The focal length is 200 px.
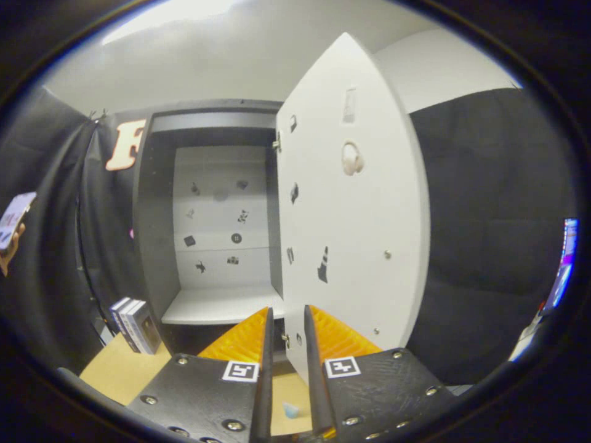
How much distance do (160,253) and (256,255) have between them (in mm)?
351

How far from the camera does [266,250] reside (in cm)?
74.6

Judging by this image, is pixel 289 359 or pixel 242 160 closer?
pixel 289 359

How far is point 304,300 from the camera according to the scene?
1.150 feet

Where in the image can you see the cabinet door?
[346,233]

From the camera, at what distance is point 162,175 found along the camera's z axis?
525 millimetres

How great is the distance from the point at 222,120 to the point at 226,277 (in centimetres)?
60.5

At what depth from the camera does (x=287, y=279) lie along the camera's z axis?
0.429 meters

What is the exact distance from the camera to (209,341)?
1.772 ft

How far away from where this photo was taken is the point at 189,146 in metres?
0.645

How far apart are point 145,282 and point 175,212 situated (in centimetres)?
36.9

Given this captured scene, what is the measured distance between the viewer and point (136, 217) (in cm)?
35.4

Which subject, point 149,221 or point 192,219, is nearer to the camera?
point 149,221

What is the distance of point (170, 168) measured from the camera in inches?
23.61

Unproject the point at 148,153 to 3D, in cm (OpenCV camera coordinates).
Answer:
(-38.2, -21.2, 39.8)

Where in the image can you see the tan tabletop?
(118,372)

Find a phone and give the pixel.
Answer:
(14,218)

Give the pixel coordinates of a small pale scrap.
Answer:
(291,409)

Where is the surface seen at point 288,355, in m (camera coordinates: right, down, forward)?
(-0.016, 0.441, 0.456)

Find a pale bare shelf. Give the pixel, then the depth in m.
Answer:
(223, 306), 0.502 m

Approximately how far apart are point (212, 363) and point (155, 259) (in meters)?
0.508

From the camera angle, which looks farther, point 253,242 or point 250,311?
point 253,242
